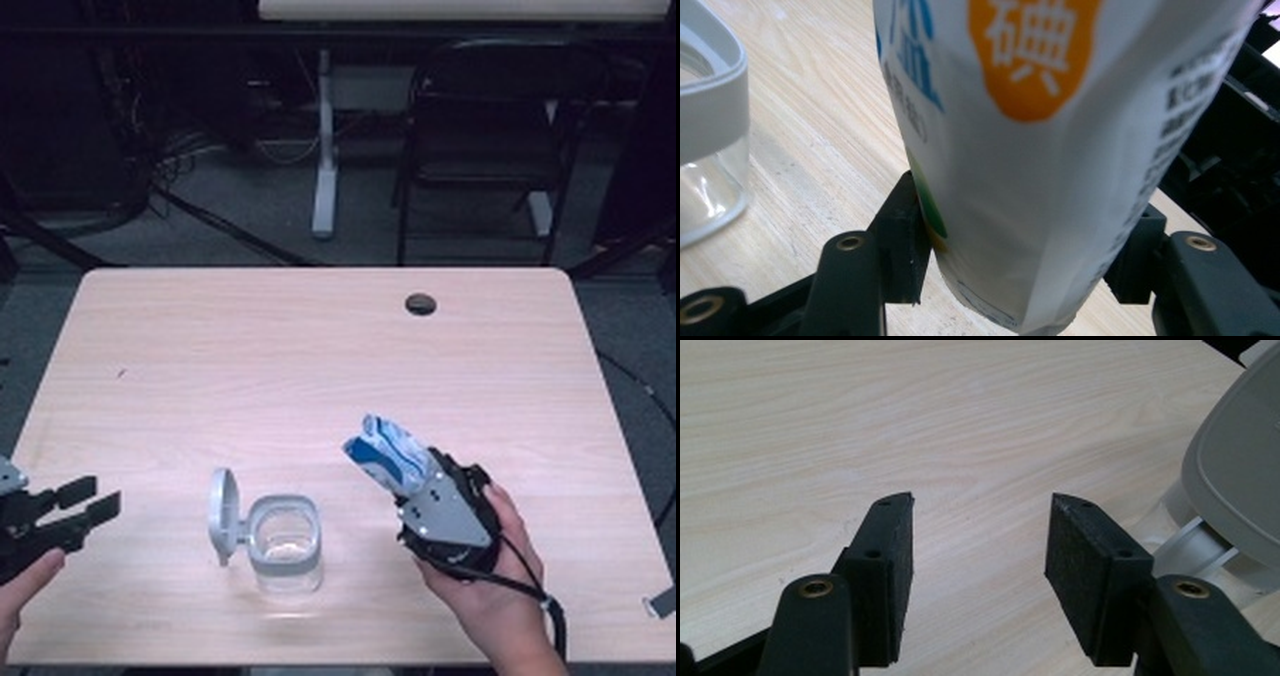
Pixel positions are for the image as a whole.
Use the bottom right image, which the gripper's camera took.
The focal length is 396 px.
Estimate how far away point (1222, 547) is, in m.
0.173
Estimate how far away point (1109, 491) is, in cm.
32.3
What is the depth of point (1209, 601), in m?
0.070
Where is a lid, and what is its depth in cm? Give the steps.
Location: (1270, 473)
Opposite edges: (1261, 355), (1261, 562)
Apparent span = 562 - 355 = 207 px
Actual span: about 8.0 cm
Distance = focal length * actual span / apparent span = 396 * 8.0 / 207 = 15.3 cm
